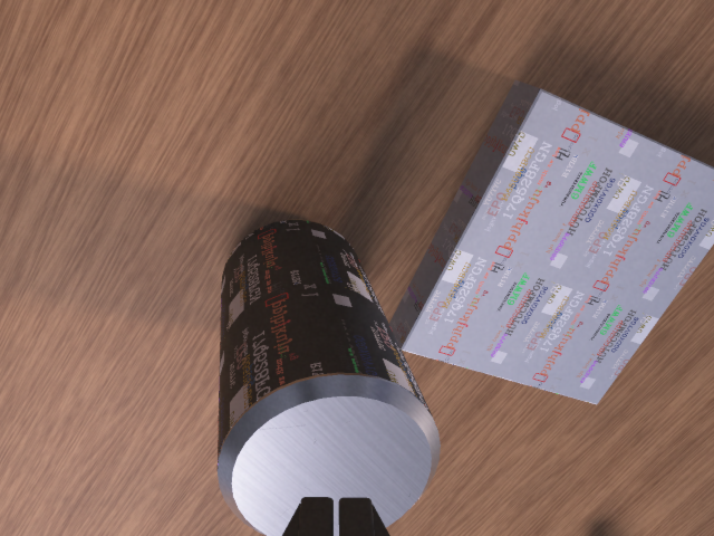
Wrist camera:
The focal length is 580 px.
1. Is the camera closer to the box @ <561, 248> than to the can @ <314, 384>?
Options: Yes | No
No
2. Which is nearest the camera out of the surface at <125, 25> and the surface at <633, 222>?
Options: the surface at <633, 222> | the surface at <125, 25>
the surface at <125, 25>
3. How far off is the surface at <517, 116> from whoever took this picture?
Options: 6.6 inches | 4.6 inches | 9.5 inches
9.5 inches
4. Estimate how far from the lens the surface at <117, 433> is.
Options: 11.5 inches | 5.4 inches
11.5 inches
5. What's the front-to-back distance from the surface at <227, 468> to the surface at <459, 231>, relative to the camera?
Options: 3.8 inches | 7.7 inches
3.8 inches
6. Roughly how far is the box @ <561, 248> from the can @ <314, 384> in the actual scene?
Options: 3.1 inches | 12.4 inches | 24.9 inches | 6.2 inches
6.2 inches
